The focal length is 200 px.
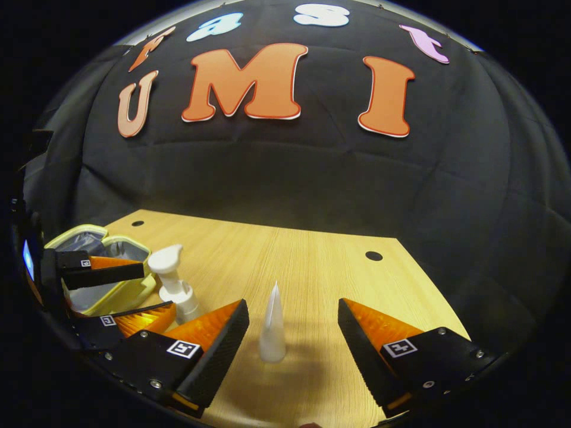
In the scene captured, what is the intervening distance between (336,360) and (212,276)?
312 mm

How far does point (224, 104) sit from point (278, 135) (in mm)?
189

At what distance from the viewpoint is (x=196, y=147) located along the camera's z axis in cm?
50.6

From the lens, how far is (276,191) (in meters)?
0.556

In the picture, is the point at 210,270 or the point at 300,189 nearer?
the point at 210,270

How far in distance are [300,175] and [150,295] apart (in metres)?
0.497

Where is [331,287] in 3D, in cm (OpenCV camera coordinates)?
(9.7, 17.6, 36.9)

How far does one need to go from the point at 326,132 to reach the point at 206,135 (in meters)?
0.338

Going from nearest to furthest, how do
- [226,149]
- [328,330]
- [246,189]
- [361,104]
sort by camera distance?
[328,330]
[361,104]
[226,149]
[246,189]

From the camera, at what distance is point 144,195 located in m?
0.624

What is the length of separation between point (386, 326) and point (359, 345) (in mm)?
22

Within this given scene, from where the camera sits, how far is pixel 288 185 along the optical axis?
1.773 ft

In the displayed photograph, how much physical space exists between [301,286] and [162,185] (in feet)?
1.991

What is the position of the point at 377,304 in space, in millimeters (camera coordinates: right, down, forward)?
(182, 204, 309)

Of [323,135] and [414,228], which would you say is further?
[414,228]

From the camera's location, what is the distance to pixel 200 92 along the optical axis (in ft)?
1.339

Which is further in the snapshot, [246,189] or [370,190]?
[246,189]

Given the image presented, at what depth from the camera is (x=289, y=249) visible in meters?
0.510

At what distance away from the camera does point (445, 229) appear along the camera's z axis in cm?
51.4

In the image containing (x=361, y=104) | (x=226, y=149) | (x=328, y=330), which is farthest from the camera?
(x=226, y=149)

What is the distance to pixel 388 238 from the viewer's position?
0.582m

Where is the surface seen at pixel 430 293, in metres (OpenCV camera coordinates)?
(0.338, 0.210, 0.313)

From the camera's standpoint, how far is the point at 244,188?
1.849 feet
